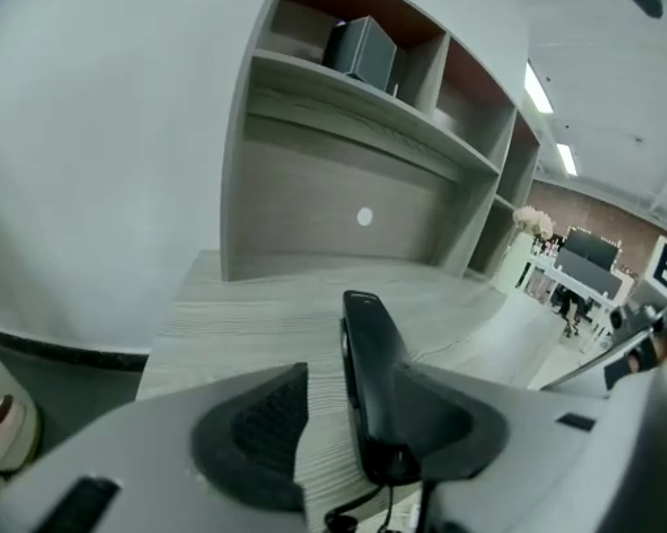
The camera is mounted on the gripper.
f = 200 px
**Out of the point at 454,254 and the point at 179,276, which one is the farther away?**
the point at 454,254

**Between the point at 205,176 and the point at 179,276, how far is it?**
234 mm

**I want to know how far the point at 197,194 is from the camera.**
352 mm

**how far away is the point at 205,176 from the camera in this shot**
343 mm

